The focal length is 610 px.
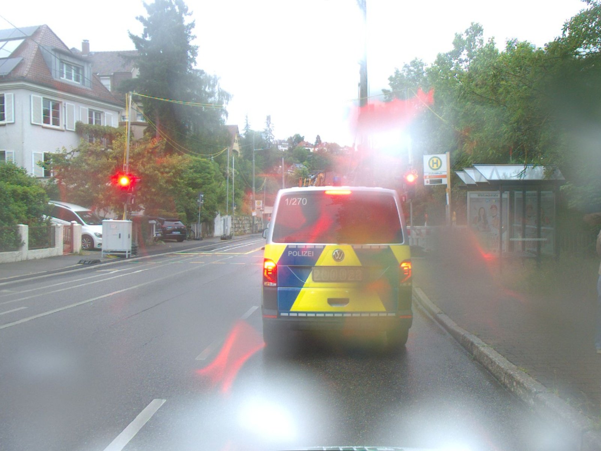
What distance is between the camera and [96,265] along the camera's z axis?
64.3 feet

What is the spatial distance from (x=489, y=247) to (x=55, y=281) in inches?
495

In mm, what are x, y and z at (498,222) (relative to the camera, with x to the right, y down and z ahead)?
(6224, -98, 18834)

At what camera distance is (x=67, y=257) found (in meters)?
21.8

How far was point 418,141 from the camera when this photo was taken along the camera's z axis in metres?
33.5

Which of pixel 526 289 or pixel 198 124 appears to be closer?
pixel 526 289

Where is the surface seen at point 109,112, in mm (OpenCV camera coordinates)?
(-12793, -7177, 41083)

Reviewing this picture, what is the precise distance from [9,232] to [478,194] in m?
14.7

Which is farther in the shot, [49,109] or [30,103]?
[49,109]

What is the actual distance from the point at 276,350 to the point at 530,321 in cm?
409

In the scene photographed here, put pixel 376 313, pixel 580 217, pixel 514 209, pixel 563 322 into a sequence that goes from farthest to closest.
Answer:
pixel 580 217
pixel 514 209
pixel 563 322
pixel 376 313

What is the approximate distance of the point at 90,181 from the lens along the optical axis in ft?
96.9

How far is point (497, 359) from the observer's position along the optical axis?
6370mm

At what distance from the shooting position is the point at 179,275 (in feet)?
54.3

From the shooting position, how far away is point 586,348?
6.66 metres

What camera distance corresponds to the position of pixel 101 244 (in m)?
26.7

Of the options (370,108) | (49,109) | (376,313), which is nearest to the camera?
(376,313)

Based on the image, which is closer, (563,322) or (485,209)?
(563,322)

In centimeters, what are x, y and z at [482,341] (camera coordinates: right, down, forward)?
(221, 134, 731)

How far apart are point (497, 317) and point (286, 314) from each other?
12.8 feet

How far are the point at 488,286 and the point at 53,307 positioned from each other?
8.79 metres

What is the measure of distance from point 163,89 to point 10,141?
1208cm

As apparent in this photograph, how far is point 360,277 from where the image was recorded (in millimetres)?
6973
